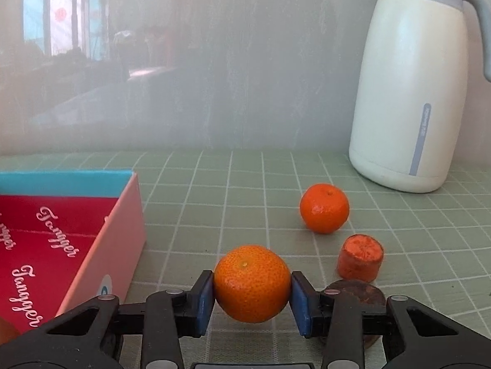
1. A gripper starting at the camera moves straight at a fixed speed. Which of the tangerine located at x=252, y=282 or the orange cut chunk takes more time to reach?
the orange cut chunk
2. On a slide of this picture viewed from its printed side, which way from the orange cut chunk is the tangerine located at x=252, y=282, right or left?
left
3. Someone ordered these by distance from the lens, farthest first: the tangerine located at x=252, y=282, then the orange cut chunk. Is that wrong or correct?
wrong
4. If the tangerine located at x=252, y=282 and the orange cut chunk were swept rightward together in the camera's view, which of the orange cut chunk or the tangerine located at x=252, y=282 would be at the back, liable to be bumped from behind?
the tangerine
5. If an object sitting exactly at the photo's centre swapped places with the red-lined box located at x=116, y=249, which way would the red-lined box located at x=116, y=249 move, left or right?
right
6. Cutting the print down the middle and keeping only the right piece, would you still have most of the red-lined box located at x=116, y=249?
no
